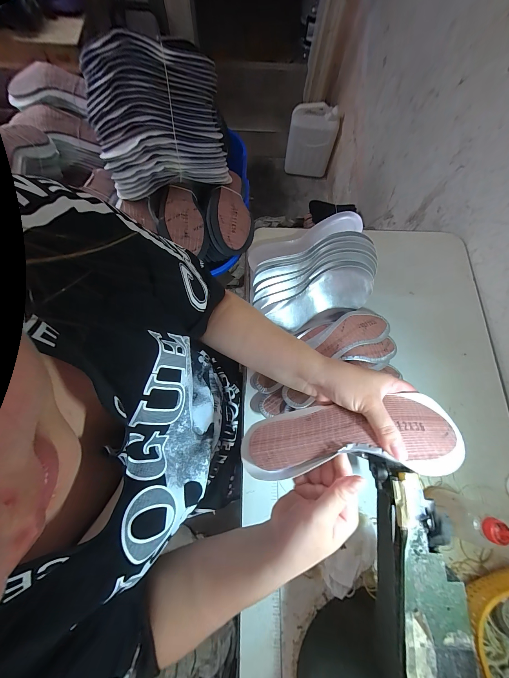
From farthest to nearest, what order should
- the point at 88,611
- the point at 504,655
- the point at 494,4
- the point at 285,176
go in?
1. the point at 285,176
2. the point at 494,4
3. the point at 504,655
4. the point at 88,611

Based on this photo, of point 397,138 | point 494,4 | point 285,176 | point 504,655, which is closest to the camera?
point 504,655

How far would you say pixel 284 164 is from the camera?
1.601 m

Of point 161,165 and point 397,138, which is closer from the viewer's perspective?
point 161,165

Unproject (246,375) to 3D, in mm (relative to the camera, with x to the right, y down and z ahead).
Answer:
(-17, 73, 508)

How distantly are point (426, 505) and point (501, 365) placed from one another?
0.400 m

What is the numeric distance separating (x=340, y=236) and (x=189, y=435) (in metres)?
0.447

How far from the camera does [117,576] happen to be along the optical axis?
202 millimetres

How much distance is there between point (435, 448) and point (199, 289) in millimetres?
336

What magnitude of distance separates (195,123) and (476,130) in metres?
0.608

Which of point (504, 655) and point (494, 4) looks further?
point (494, 4)

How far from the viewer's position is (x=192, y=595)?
0.270 metres

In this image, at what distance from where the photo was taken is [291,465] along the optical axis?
27.3 cm

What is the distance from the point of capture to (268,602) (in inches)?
16.21

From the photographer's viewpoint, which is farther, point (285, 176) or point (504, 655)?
point (285, 176)

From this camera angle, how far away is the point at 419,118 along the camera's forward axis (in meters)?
0.715

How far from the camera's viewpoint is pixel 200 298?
0.356m

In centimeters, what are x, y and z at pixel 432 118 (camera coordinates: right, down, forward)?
(47.5, -58.9, 67.6)

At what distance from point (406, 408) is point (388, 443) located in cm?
6.0

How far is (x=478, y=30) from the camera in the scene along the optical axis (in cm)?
50.4

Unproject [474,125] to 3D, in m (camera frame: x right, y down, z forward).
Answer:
(0.485, -0.470, 0.560)

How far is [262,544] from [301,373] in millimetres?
191

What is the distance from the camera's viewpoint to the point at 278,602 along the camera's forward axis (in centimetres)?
40.8
